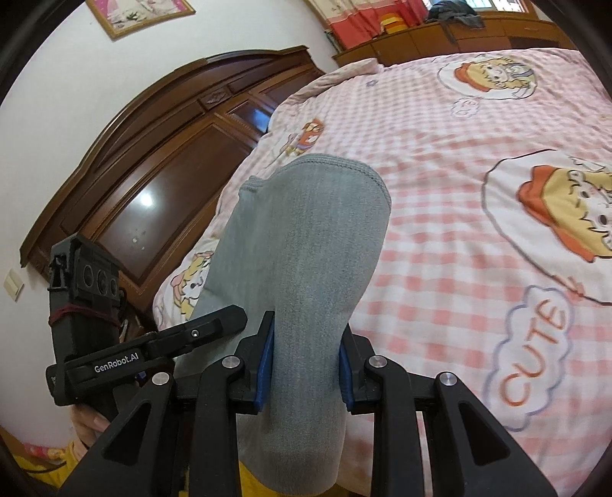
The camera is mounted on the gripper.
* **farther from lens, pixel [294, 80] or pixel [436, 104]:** pixel [294, 80]
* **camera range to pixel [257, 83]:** 1.02 m
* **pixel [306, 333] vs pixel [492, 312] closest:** pixel [306, 333]
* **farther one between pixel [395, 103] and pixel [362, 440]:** pixel [395, 103]
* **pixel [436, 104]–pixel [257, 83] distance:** 0.99 m
